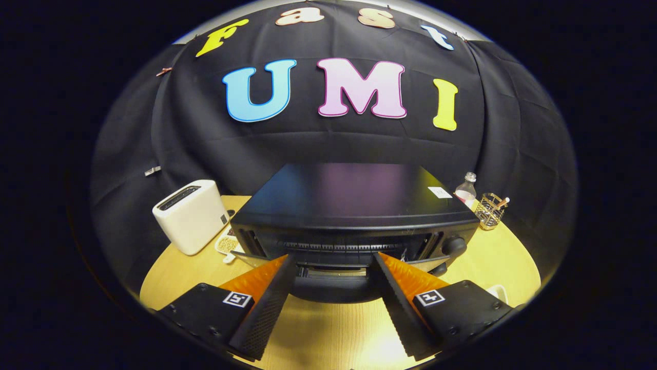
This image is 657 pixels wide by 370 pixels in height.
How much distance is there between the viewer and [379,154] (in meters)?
0.652

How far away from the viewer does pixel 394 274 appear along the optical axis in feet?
0.332

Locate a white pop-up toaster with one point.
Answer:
[190,216]

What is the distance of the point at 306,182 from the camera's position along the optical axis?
0.907 ft

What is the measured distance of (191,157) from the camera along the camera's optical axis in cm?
56.4

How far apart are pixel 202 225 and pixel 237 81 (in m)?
0.620

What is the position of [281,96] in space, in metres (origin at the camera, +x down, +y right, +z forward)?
(-0.408, -0.194, 0.512)

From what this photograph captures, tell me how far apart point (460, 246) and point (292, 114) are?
653 mm

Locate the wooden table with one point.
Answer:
[170, 277]

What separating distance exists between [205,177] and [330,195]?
2.367 feet

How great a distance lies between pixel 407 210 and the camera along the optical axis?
0.191 metres

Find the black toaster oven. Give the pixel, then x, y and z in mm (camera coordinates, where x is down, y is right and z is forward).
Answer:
(354, 198), at (10, 28, 222)

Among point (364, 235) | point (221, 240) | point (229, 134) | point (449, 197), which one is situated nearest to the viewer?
point (364, 235)

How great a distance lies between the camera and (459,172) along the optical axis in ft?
2.364

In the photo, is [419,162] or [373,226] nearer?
[373,226]

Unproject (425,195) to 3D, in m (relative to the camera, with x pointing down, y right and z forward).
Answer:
(0.006, 0.137, 0.226)

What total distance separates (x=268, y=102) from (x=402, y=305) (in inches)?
27.67

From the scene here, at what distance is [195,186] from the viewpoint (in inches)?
13.96

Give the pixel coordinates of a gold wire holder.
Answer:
[490,209]

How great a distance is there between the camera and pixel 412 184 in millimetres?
258

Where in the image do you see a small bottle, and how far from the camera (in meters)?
(466, 189), 0.342 meters
